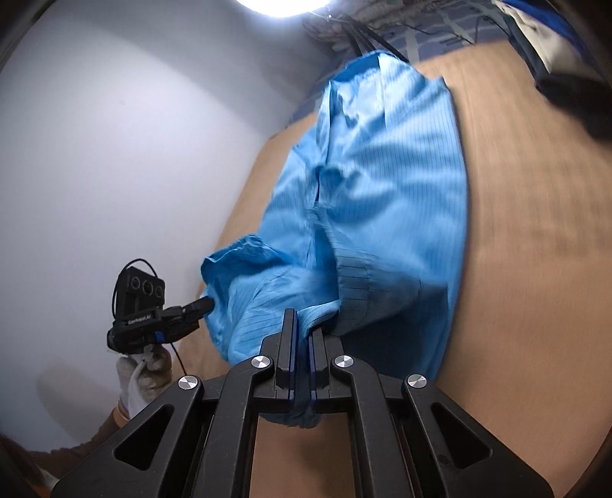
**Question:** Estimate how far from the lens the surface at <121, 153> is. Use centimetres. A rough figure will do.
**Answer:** That's 42 cm.

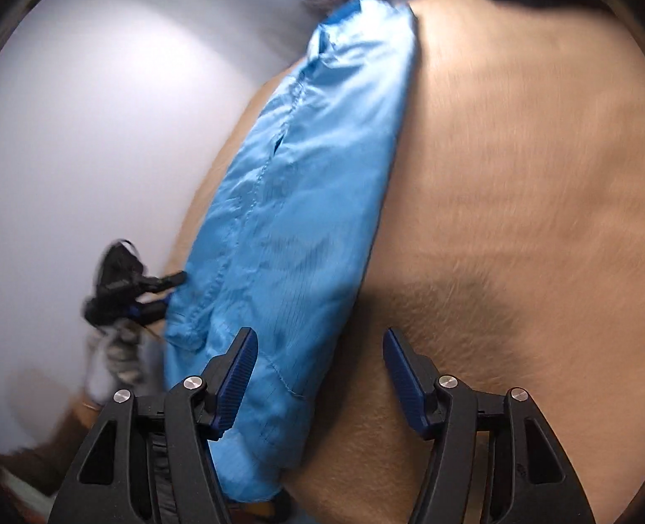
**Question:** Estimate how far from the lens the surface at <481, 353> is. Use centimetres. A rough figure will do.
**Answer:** That's 8 cm.

